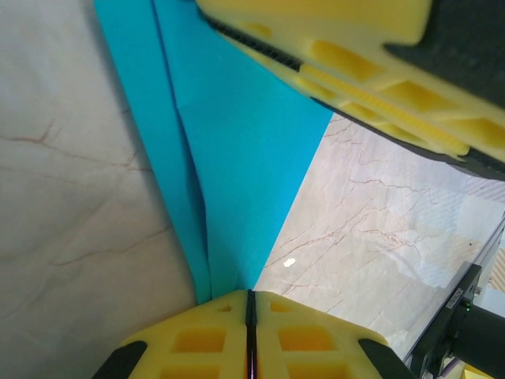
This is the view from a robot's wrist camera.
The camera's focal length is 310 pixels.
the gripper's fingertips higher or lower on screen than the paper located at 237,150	lower
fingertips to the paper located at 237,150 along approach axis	0.5 cm
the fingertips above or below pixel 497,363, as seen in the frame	above
